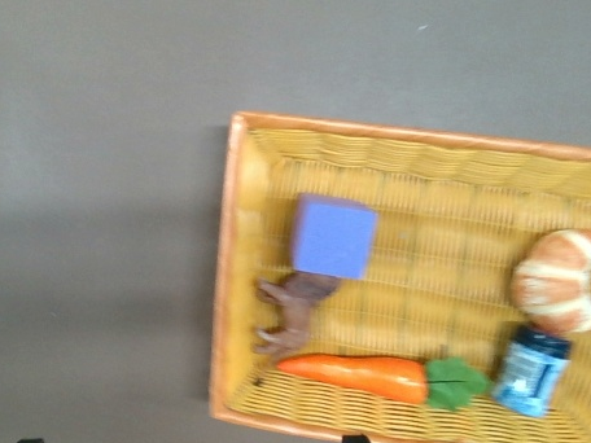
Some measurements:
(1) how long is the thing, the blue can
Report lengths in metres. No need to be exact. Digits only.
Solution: 0.08
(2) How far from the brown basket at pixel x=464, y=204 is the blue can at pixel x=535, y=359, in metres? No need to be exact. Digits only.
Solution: 0.16
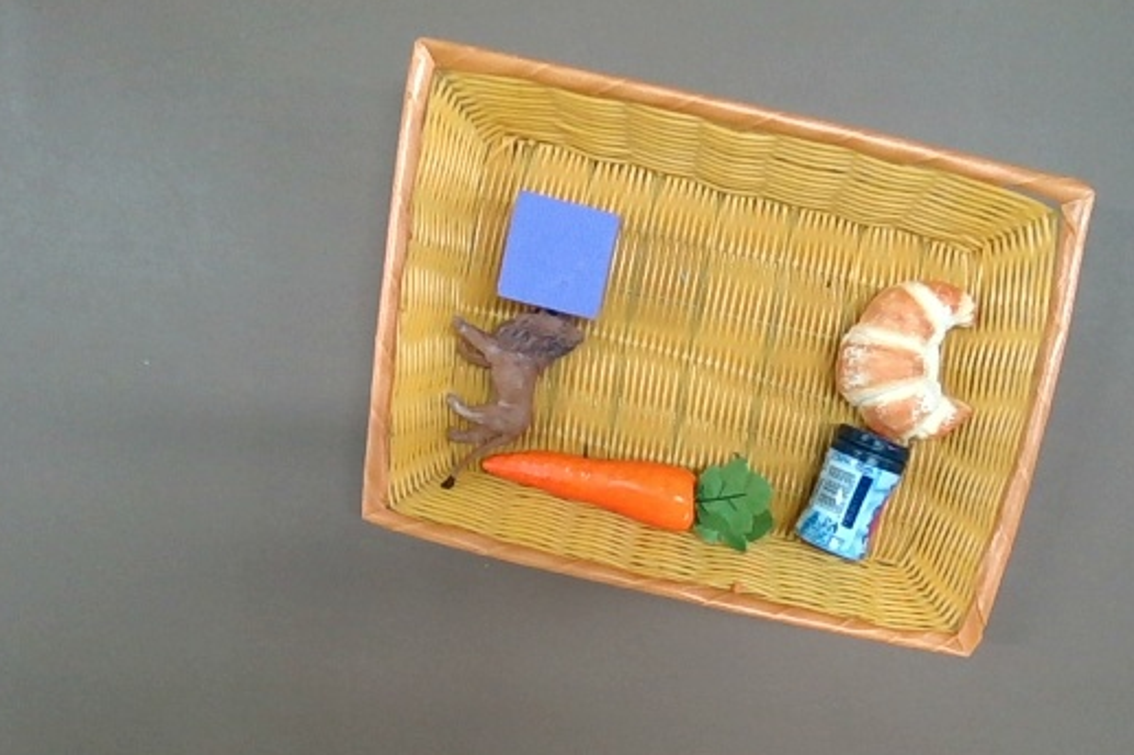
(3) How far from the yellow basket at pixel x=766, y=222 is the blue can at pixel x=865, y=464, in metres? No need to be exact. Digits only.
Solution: 0.16
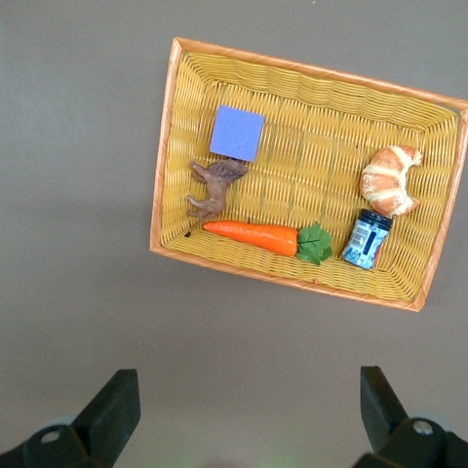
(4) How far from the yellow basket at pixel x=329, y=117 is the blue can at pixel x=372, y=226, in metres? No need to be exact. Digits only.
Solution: 0.17
